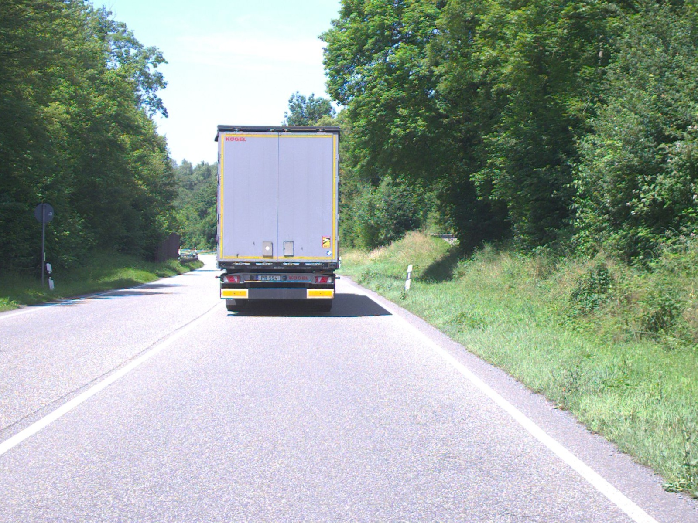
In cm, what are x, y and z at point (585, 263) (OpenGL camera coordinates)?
(563, -3, -3568)

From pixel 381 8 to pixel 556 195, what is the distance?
21.4 m

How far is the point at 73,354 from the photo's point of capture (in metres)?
20.8

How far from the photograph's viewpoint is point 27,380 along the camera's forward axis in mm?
16542

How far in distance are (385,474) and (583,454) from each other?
6.13ft

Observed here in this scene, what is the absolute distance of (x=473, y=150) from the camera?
58.4m

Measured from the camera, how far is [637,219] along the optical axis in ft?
109

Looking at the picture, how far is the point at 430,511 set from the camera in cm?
874

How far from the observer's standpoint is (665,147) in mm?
29204

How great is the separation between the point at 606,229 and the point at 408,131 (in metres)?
20.1

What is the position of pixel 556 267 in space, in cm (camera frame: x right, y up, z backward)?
(538, -17, -3874)

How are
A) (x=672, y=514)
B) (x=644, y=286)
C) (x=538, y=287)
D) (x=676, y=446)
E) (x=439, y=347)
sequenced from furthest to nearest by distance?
(x=538, y=287) > (x=644, y=286) > (x=439, y=347) > (x=676, y=446) > (x=672, y=514)

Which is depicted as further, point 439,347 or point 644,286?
point 644,286

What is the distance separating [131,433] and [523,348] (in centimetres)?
966

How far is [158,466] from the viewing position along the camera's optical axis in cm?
1033

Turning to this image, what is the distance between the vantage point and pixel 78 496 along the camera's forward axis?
9065mm

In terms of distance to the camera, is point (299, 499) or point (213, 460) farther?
point (213, 460)

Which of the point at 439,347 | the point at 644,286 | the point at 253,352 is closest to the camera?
the point at 253,352

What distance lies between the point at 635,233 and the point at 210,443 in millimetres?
21630

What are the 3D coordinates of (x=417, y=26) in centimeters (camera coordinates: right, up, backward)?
(254, 862, -5518)

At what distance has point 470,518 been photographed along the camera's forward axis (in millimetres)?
8457

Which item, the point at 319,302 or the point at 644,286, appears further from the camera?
the point at 319,302

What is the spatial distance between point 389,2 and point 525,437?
45700mm
